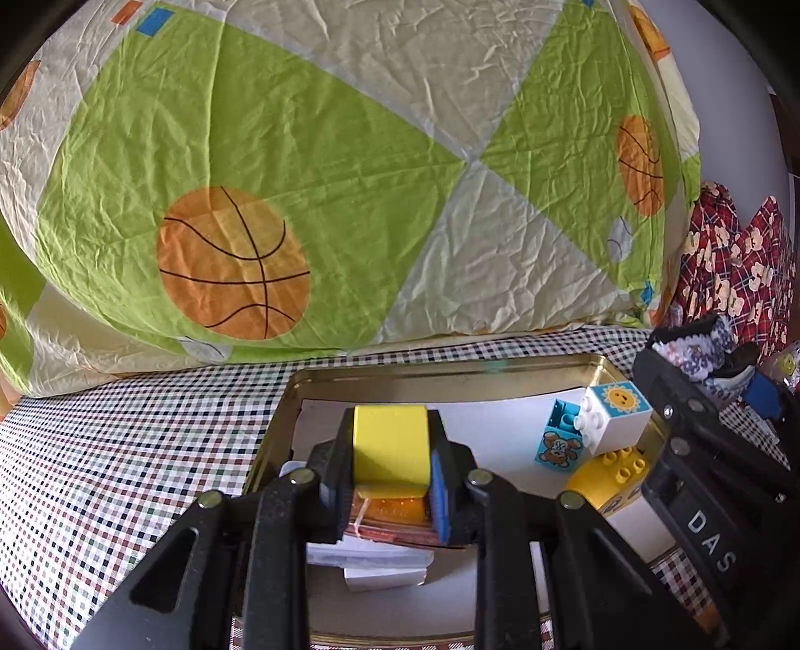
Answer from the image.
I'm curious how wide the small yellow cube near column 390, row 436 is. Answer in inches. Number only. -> 0.9
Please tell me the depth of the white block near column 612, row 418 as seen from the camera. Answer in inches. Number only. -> 5.3
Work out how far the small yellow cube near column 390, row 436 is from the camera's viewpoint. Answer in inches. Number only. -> 3.7
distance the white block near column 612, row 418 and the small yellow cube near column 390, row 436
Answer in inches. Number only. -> 5.1
